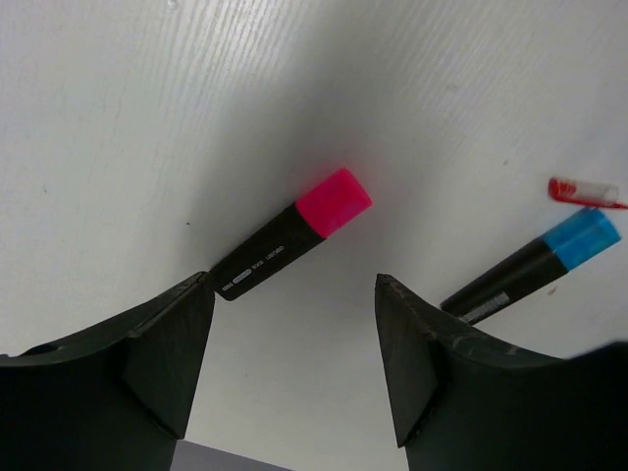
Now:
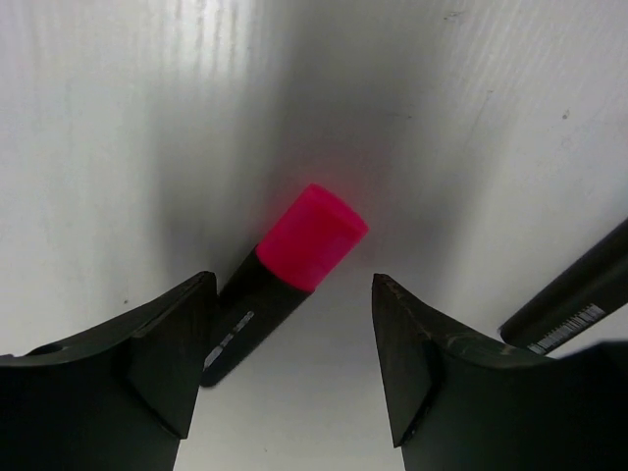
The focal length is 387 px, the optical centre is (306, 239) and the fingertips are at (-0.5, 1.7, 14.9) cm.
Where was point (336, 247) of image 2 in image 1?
[350, 211]
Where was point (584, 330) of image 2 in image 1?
[496, 311]
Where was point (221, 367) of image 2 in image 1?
[244, 286]
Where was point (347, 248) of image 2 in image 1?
[357, 213]
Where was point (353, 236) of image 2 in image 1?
[363, 206]
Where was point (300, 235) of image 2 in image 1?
[330, 198]
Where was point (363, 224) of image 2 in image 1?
[370, 199]
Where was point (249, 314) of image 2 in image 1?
[280, 248]
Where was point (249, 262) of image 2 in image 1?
[289, 211]
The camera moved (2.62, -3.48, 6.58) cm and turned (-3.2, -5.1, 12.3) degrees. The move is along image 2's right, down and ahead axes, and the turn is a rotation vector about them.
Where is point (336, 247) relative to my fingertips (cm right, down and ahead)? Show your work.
In image 1: (350, 211)
Lens distortion: small
With the camera's turn undone = (350, 211) rotated by (3.2, 5.1, -12.3) degrees = (376, 176)
Shift in y = 176 - 247 = -71 px
Pixels from centre = 176 - 239 = -63 px
Depth = (focal length · move down - pixels from centre · move ahead) / shift = (387 · (-3.48) - (-63) · 6.58) / (-71) = (-1346.76 - (-414.54)) / (-71) = -932.22 / (-71) = 13.1 cm
Right of the camera = (x - centre x) · depth / focal length = (336 - 306) · 13.1 / 387 = 1.0 cm
Down from the camera = (y - centre y) · depth / focal length = (247 - 239) · 13.1 / 387 = 0.3 cm
Offset = (right, down, depth) - fingertips = (1.0, 0.3, 13.1) - (-0.5, 1.7, 14.9) = (1.5, -1.4, -1.8) cm
Is that point where the fingertips would close? no
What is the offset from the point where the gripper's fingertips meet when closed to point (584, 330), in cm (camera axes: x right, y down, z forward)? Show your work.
In image 1: (496, 311)
Lens distortion: small
With the camera's turn undone = (496, 311) rotated by (3.2, 5.1, -12.3) degrees = (549, 244)
Shift in y = 244 - 330 = -86 px
Pixels from centre = 244 - 239 = 5 px
Depth = (focal length · move down - pixels from centre · move ahead) / shift = (387 · (-3.48) - 5 · 6.58) / (-86) = (-1346.76 - 32.9) / (-86) = -1379.66 / (-86) = 16.0 cm
Right of the camera ≈ 11.7 cm
Down from the camera ≈ 3.8 cm
Offset = (right, down, depth) - fingertips = (11.7, 3.8, 16.0) - (-0.5, 1.7, 14.9) = (12.2, 2.1, 1.1) cm
Is that point where the fingertips would close? no
